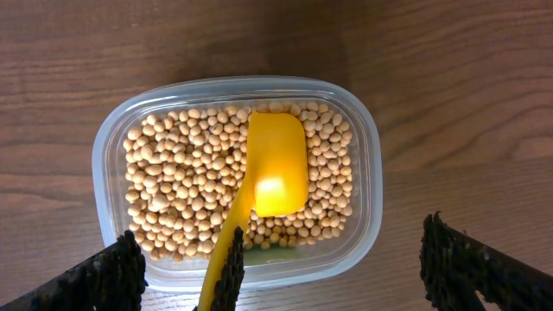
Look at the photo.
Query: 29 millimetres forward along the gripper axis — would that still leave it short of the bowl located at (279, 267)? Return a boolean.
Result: True
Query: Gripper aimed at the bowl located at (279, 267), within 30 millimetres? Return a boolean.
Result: False
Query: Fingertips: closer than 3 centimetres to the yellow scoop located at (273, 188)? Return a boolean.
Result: False
